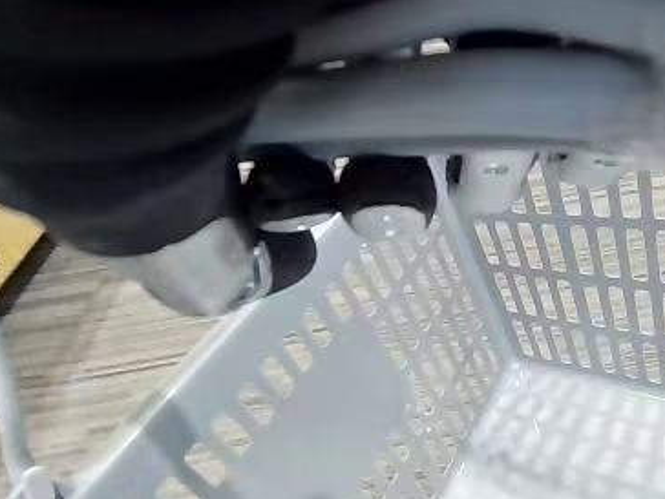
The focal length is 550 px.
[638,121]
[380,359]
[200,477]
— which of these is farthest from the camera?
[380,359]

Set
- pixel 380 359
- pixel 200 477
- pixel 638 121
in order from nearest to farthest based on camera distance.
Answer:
1. pixel 638 121
2. pixel 200 477
3. pixel 380 359

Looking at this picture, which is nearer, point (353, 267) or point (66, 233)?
point (66, 233)

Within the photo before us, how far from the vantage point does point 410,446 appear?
29.3cm

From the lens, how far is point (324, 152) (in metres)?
0.085

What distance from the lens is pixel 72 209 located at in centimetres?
7.0

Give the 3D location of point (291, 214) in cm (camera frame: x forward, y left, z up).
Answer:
(9.8, 0.7, 0.6)

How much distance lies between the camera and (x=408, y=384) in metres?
0.288

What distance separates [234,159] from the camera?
0.084m

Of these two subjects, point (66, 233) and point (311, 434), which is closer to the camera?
point (66, 233)

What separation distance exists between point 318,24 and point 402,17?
0.037ft

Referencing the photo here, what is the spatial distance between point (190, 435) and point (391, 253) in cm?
12.6

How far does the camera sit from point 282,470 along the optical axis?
0.742 ft

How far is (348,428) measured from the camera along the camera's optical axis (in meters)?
0.256

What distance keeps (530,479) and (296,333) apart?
0.175 metres

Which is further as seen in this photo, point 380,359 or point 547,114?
point 380,359

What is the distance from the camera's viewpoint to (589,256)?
0.283 metres

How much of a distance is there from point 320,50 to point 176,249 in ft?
0.122

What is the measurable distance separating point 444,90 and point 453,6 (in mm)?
10

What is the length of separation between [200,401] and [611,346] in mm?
241

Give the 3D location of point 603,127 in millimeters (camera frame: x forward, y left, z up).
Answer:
(65, -34, 15)

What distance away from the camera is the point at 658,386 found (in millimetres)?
309

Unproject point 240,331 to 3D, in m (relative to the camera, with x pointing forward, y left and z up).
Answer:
(0.205, 0.033, -0.029)
